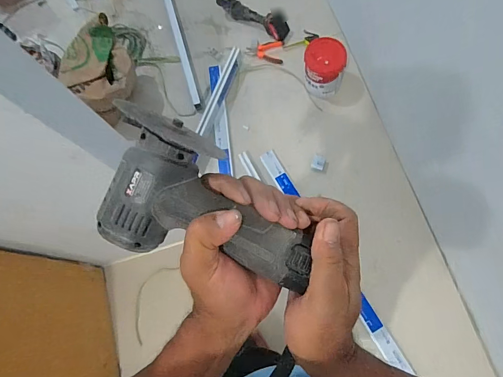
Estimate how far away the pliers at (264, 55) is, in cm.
162.8
